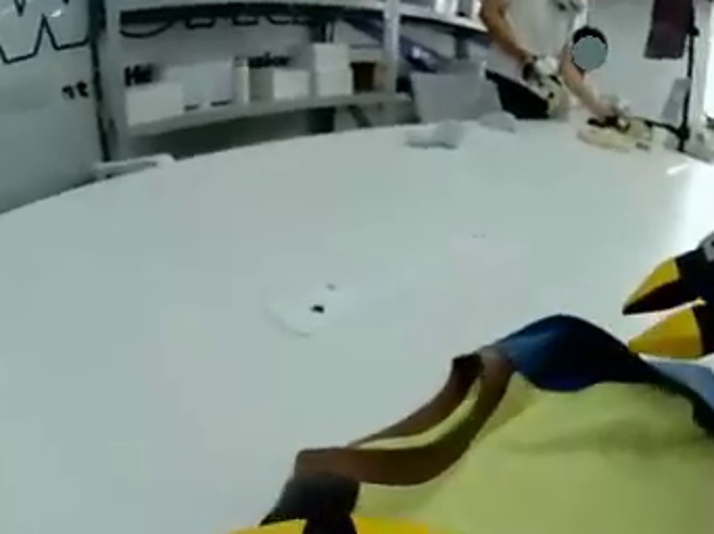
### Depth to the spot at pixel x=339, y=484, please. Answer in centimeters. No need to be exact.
I'd say 17 cm.

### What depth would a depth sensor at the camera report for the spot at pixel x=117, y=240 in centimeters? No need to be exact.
It's roughly 47 cm from the lens.

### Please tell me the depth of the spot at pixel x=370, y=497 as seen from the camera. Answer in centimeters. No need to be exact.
Roughly 18 cm from the viewpoint.

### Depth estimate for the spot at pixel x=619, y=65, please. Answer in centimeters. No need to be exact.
About 420 cm.

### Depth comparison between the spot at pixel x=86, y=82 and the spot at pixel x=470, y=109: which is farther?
That would be the spot at pixel x=86, y=82.

